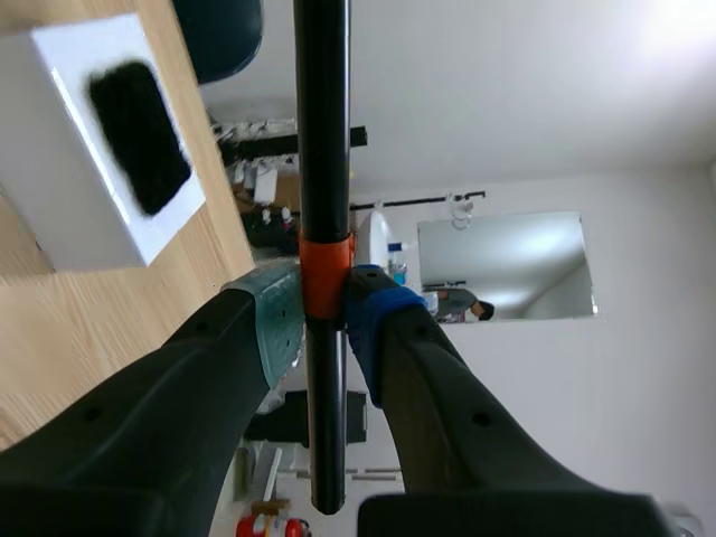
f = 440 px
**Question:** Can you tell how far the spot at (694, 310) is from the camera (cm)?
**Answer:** I'd say 220.8 centimetres.

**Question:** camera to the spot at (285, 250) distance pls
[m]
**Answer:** 2.599 metres.

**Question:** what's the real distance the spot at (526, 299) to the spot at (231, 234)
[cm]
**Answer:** Roughly 209.1 centimetres in a straight line.

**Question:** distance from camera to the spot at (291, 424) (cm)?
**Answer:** Somewhere near 218.3 centimetres.

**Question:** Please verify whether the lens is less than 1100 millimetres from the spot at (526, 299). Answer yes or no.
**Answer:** no

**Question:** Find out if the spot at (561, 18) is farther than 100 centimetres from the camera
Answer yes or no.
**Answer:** yes

